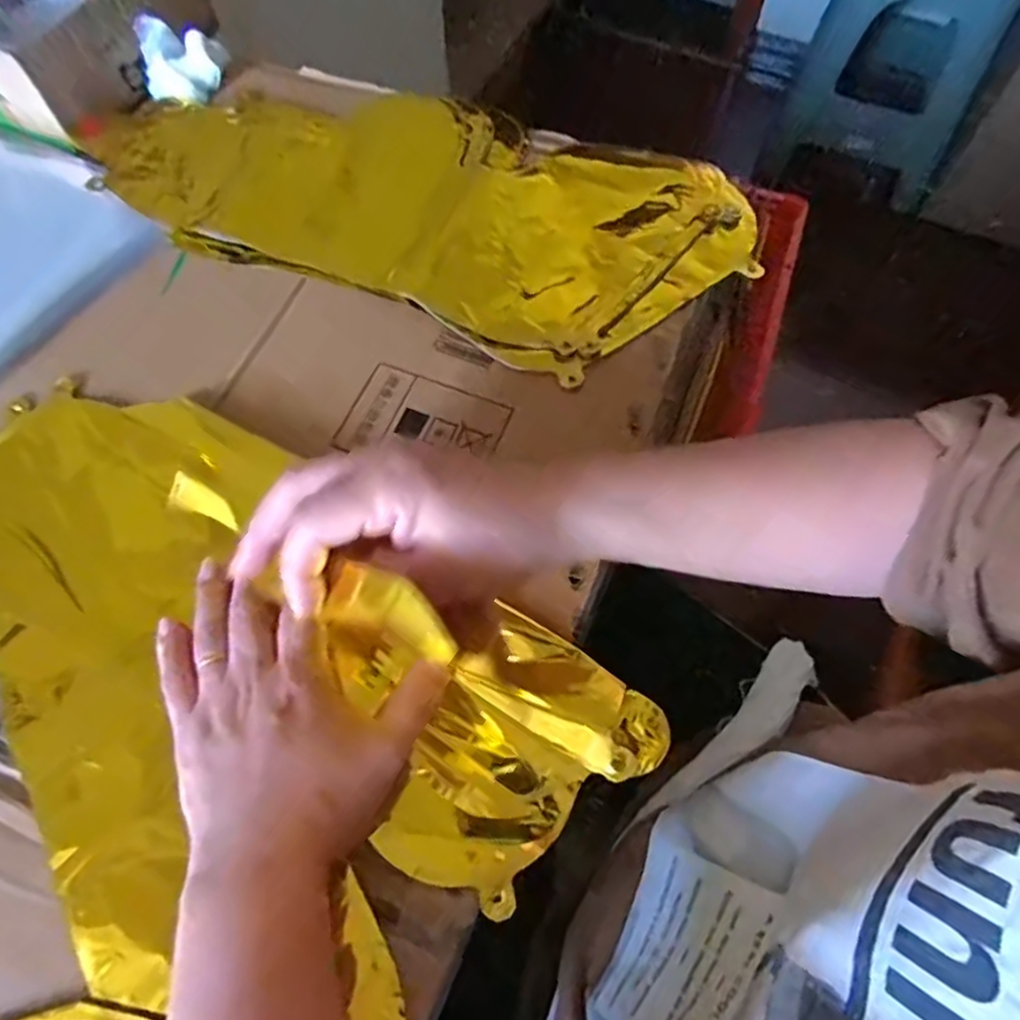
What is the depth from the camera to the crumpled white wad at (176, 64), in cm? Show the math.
Opposite edges: (141, 57), (230, 57)
Actual span parallel to the image plane: about 6.7 cm
Span in the image = 230 - 141 = 89 px
Focal length: about 670 px
Distance from the camera = focal length * actual span / span in the image = 670 * 6.7 / 89 = 50.4 cm
